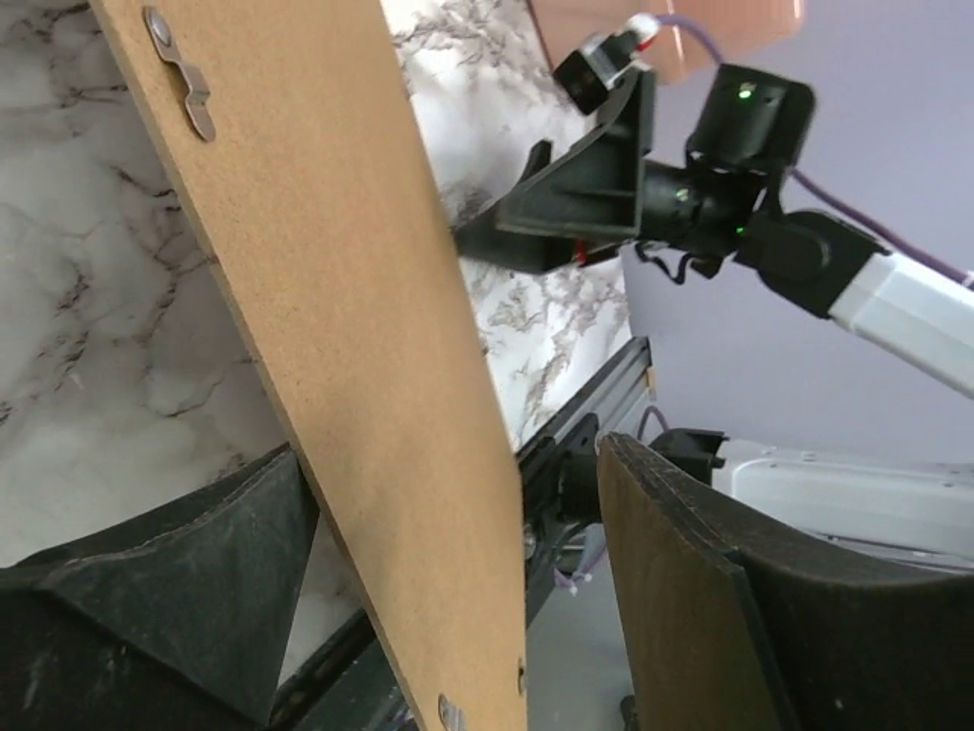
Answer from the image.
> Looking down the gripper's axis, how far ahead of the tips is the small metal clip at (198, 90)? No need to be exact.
Roughly 4 cm
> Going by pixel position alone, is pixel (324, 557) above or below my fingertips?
Below
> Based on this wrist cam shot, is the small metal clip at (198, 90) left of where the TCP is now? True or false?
True
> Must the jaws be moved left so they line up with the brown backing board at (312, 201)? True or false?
True
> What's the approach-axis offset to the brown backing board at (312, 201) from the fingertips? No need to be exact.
Roughly 7 cm
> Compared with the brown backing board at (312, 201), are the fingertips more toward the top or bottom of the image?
Bottom
